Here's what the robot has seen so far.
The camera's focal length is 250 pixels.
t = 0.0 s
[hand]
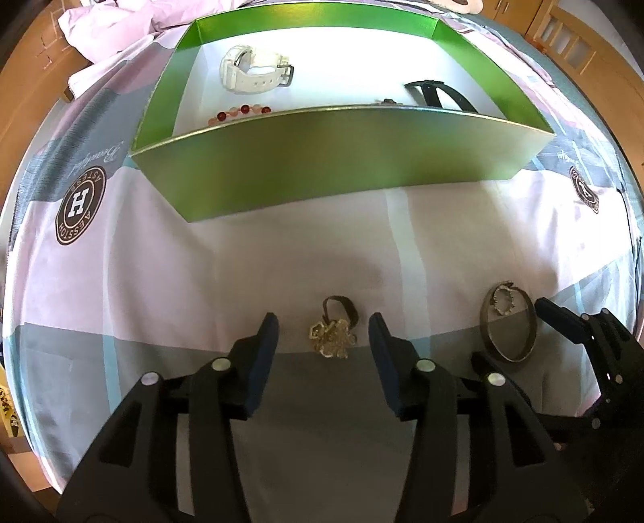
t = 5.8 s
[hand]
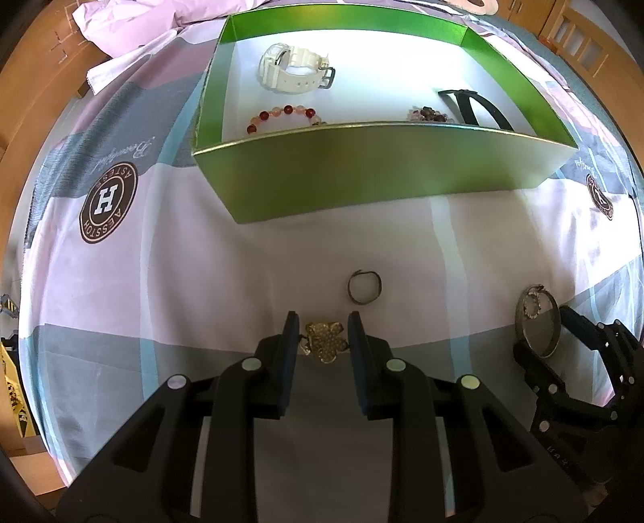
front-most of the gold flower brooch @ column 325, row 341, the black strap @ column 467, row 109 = The gold flower brooch.
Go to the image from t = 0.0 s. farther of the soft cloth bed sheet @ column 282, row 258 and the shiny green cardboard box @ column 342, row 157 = The soft cloth bed sheet.
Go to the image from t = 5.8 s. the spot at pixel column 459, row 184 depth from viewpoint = 15 cm.
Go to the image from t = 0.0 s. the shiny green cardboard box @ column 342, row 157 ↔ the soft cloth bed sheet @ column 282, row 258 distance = 6 cm.
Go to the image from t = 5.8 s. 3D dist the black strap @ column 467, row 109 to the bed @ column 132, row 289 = 32 cm.
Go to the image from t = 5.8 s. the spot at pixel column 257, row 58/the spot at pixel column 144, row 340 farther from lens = The spot at pixel column 257, row 58.
